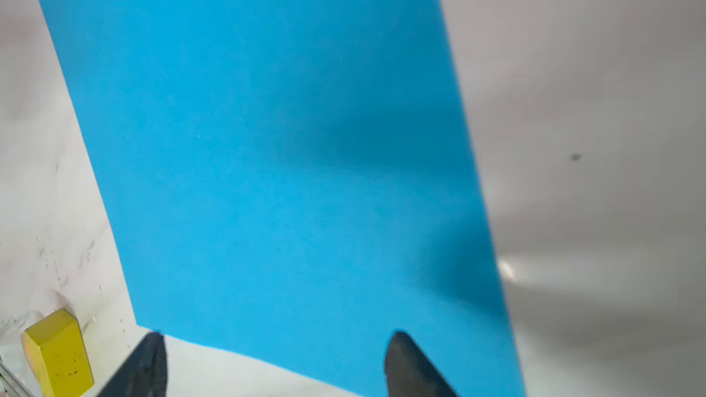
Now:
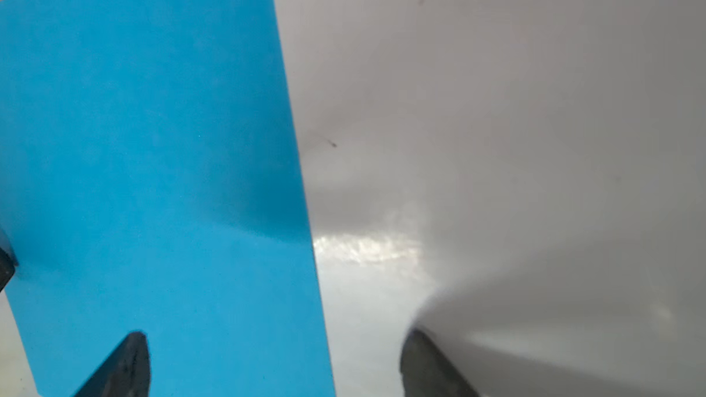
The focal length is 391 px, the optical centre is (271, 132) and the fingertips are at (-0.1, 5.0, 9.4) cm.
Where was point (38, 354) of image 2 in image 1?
[139, 286]
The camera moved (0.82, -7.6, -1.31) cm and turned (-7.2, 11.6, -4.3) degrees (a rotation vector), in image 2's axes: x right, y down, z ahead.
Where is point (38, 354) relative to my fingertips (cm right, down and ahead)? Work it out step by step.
In image 1: (139, 286)
Lens distortion: small
With the camera's turn undone = (139, 286) rotated by (7.2, -11.6, 4.3) degrees = (40, 230)
Disparity in y = 230 − 354 = -124 px
Pixels from centre = 230 − 132 = 98 px
Depth = (focal length × move down − pixels from centre × move ahead) / disparity = (391 × (-7.6) − 98 × (-1.31)) / (-124) = (-2971.6 − (-128.38)) / (-124) = -2843.22 / (-124) = 22.9 cm
Right of the camera ≈ -13.7 cm
Down from the camera ≈ 12.2 cm
Offset = (right, down, depth) − fingertips = (-13.7, 12.2, 22.9) − (-0.1, 5.0, 9.4) = (-13.6, 7.2, 13.5) cm
Would closing now pinch that exact spot? no
